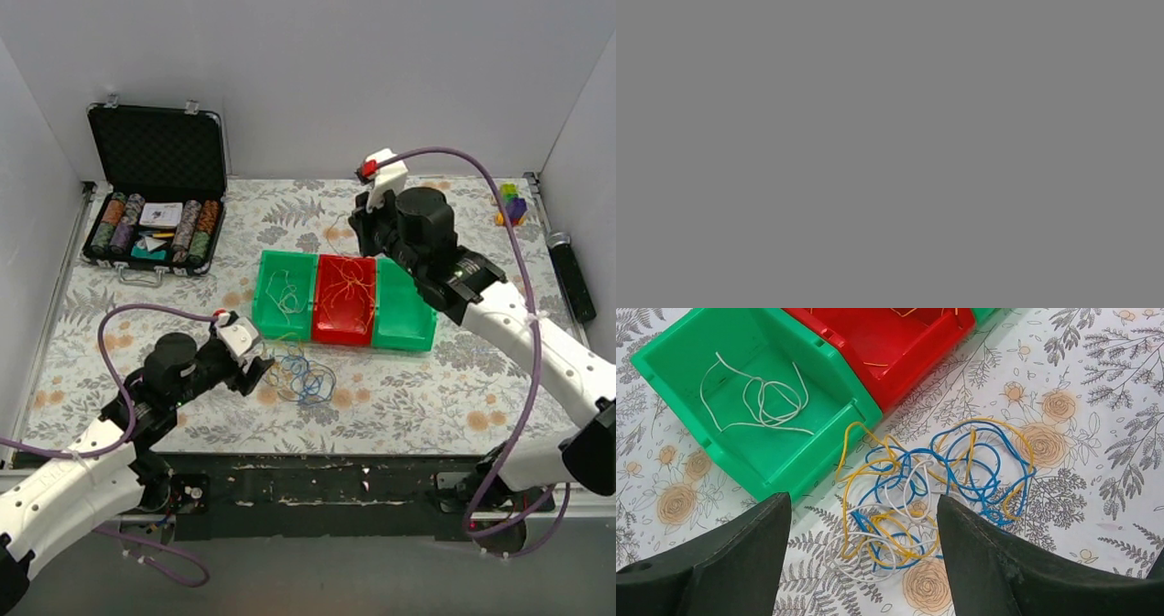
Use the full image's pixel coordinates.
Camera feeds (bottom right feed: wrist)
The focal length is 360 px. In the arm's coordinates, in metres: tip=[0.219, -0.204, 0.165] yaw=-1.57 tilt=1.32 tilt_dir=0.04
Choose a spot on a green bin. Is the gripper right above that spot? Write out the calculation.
Green bin: pixel (811, 447)
Spot straight below the gripper: (892, 561)
Error right in the picture ~ -0.058 m
Error up in the picture ~ 0.081 m
Picture right, in the arm's axes = (cos(yaw), sin(yaw)) = (cos(-1.57), sin(-1.57)) = (0.001, -1.000)
Picture up, in the arm's axes = (-sin(yaw), cos(yaw)) = (1.000, 0.001)
Move = error right * picture right + error up * picture up = -0.058 * (0.001, -1.000) + 0.081 * (1.000, 0.001) = (0.081, 0.058) m
New position = tip + move = (0.219, -0.204) + (0.081, 0.058) = (0.300, -0.146) m
Distance to move = sqrt(0.081**2 + 0.058**2) = 0.100 m
Lined up (within 0.02 m)? 0.100 >= 0.02, so no
